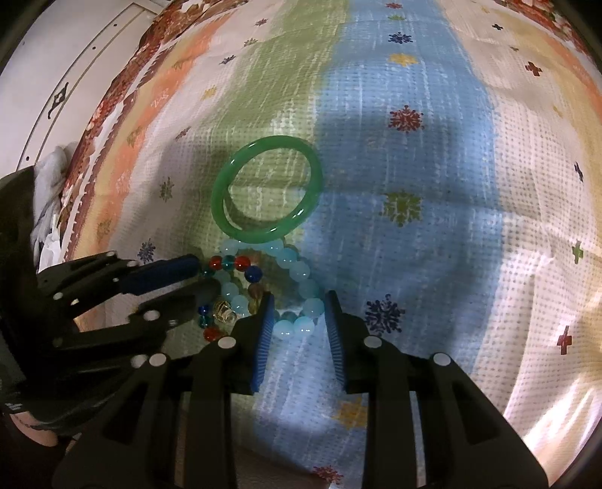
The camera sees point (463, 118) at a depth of 10.0cm.
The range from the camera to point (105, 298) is 10.7cm.
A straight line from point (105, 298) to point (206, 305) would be 7.3cm long.
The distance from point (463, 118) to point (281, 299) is 15.7cm.
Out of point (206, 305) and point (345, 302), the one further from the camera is point (206, 305).
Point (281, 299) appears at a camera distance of 12.6cm.
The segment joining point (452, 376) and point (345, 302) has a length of 6.7cm.
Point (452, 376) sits 5.4cm from the camera.
